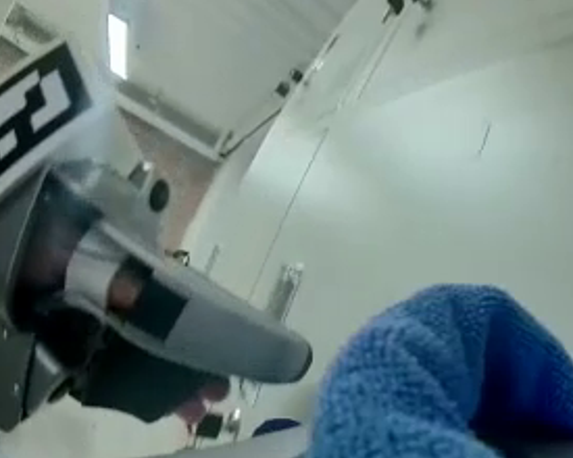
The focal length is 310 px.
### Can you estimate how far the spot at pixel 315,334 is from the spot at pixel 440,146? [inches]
5.3

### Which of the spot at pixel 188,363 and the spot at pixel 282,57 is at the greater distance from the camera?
spot at pixel 282,57

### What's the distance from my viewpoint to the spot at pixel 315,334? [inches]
7.5

